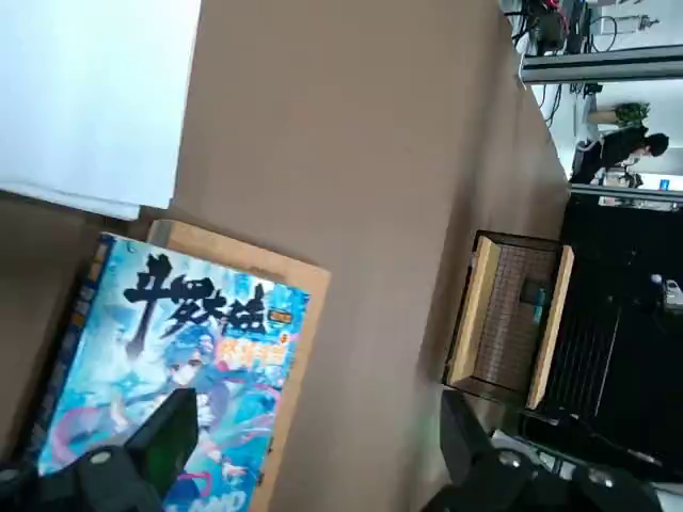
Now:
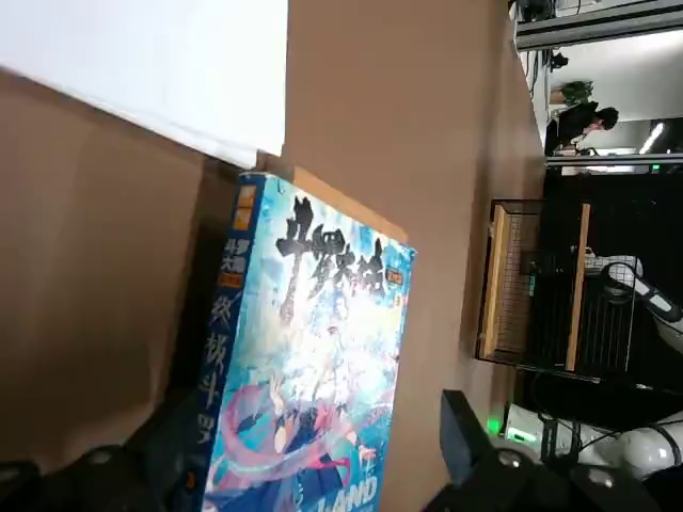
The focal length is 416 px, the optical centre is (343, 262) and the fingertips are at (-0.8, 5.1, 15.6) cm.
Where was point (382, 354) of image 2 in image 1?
[259, 384]
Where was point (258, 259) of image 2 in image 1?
[102, 306]
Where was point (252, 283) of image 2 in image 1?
[93, 324]
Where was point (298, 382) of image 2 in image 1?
[147, 405]
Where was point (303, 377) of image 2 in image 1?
[154, 401]
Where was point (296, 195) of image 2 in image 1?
[150, 253]
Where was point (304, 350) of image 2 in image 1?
[156, 379]
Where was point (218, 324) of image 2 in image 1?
[63, 355]
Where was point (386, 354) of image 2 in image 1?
[265, 384]
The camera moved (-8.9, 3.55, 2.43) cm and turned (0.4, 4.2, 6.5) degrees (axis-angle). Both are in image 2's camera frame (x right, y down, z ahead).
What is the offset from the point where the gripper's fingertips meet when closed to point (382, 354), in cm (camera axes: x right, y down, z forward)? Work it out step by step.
In image 1: (259, 384)
Lens distortion: small
With the camera's turn undone = (259, 384) rotated by (-0.4, -4.2, -6.5) degrees = (241, 400)
Shift in x = 241 - 382 = -141 px
Pixels from centre = 241 - 343 = -102 px
Depth = (focal length * move right - pixels from centre * move ahead) / shift = (416 * (-8.9) - (-102) * 2.43) / (-141) = (-3702.4 - (-247.86)) / (-141) = -3454.54 / (-141) = 24.5 cm
Right of the camera = (x - centre x) * depth / focal length = (382 - 343) * 24.5 / 416 = 2.3 cm
Down from the camera = (y - centre y) * depth / focal length = (354 - 262) * 24.5 / 416 = 5.4 cm
From the fingertips = (right, down, depth) - fingertips = (2.3, 5.4, 24.5) - (-0.8, 5.1, 15.6) = (3.1, 0.3, 8.9) cm
Would closing now pinch that exact spot? no
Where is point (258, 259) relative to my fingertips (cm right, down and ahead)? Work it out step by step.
In image 1: (102, 306)
Lens distortion: small
With the camera's turn undone = (102, 306) rotated by (-0.4, -4.2, -6.5) degrees = (66, 341)
Shift in x = 66 - 258 = -192 px
Pixels from centre = 66 - 343 = -277 px
Depth = (focal length * move right - pixels from centre * move ahead) / shift = (416 * (-8.9) - (-277) * 2.43) / (-192) = (-3702.4 - (-673.11)) / (-192) = -3029.29 / (-192) = 15.8 cm
Right of the camera = (x - centre x) * depth / focal length = (258 - 343) * 15.8 / 416 = -3.2 cm
Down from the camera = (y - centre y) * depth / focal length = (259 - 262) * 15.8 / 416 = -0.1 cm
From the fingertips = (right, down, depth) - fingertips = (-3.2, -0.1, 15.8) - (-0.8, 5.1, 15.6) = (-2.4, -5.2, 0.2) cm
Would closing now pinch that exact spot? no
